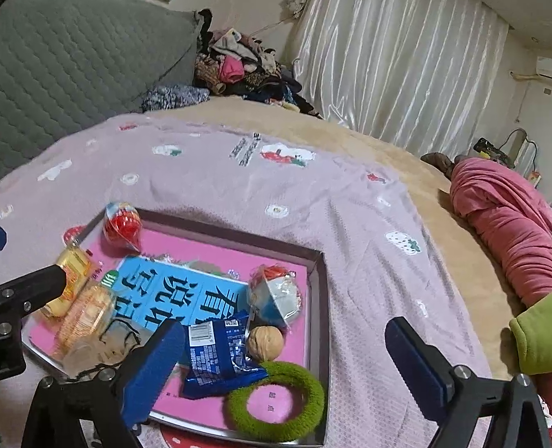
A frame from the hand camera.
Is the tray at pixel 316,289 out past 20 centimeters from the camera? Yes
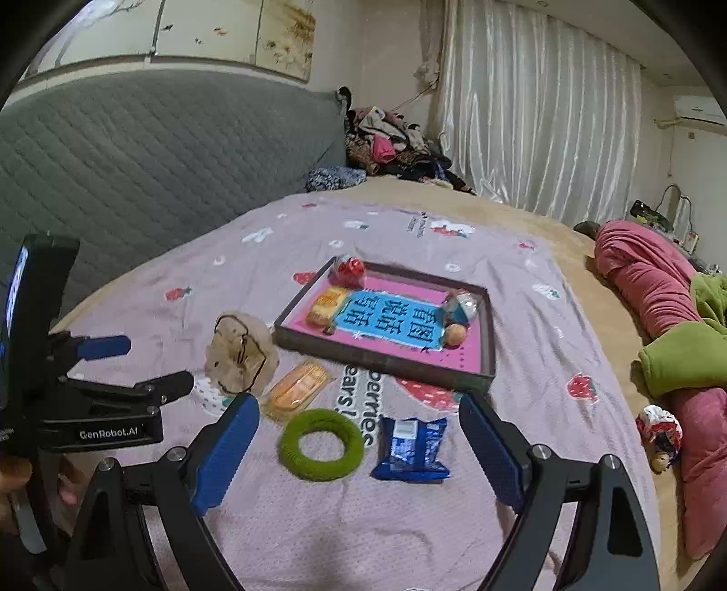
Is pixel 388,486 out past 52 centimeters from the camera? No
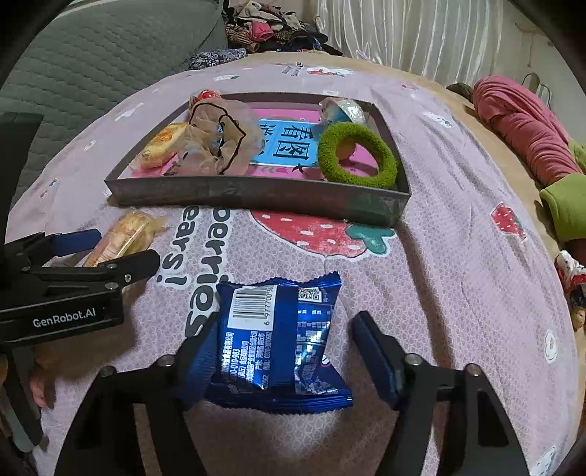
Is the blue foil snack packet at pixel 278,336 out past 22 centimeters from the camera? No
